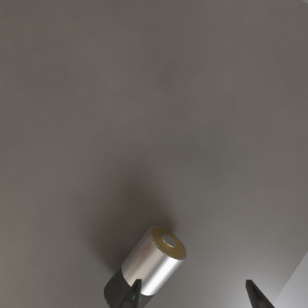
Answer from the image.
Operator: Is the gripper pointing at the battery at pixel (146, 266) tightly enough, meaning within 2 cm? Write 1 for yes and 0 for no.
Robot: 0
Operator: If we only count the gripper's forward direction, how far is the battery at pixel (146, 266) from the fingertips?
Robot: Around 35 mm.
